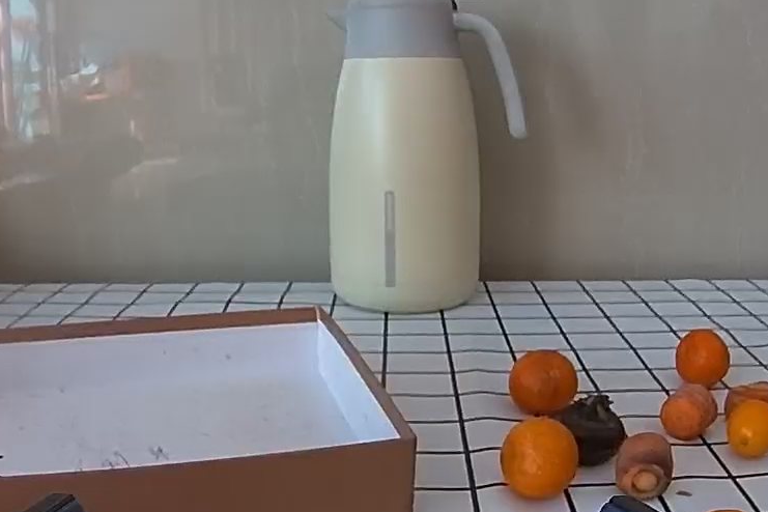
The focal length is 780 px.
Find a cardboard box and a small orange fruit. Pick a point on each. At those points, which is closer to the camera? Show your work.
Cardboard box: pixel (202, 433), depth ≈ 44.2 cm
Small orange fruit: pixel (542, 452), depth ≈ 35.7 cm
Compare the depths: 35.7 < 44.2
Closer to the camera: small orange fruit
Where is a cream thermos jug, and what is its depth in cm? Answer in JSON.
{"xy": [404, 191], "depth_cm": 63.3}
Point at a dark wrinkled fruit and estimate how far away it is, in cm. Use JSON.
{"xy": [594, 424], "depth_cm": 39.4}
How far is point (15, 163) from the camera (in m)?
0.800
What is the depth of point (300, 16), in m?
0.738
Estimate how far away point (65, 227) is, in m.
0.815
